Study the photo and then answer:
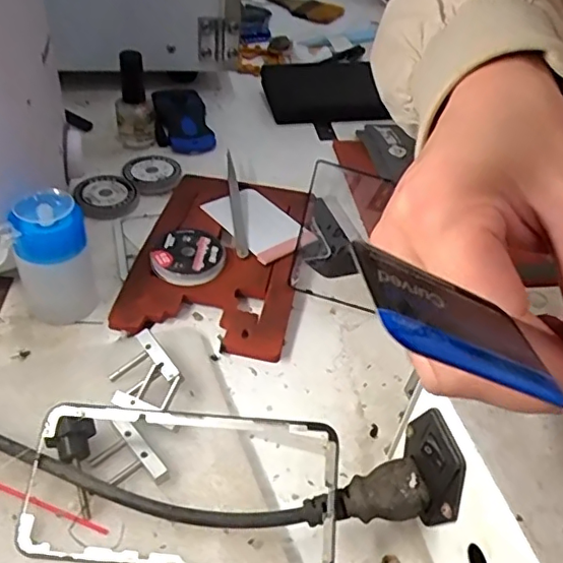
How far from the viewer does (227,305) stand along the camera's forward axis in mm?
377

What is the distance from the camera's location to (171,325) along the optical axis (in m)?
0.37

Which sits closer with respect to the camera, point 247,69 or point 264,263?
point 264,263

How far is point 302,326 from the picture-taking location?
38.3 centimetres

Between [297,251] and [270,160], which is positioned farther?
[270,160]

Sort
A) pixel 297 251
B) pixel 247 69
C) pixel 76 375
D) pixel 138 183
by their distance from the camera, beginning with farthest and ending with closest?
pixel 247 69
pixel 138 183
pixel 297 251
pixel 76 375

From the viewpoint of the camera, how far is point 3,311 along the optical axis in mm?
363

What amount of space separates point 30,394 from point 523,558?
24.9 centimetres

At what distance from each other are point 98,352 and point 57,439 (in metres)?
0.07

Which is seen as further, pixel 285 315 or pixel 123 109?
pixel 123 109

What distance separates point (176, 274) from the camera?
0.38m

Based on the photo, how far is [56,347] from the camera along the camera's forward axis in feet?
1.14

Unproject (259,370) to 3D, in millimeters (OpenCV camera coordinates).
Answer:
(-13, 53, 351)

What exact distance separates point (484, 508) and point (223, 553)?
0.383 feet

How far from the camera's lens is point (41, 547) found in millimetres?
258

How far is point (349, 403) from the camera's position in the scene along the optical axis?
1.118 feet

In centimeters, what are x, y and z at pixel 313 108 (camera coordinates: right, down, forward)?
(3.2, -17.5, 59.0)

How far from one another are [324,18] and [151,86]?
318mm

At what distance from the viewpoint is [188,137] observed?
517 mm

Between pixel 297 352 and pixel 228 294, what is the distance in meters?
0.06

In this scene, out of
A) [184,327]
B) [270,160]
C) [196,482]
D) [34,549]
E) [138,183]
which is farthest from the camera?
[270,160]

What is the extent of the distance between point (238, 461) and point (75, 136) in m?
0.25

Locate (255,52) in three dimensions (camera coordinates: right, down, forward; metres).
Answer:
(-0.030, -0.262, 0.666)
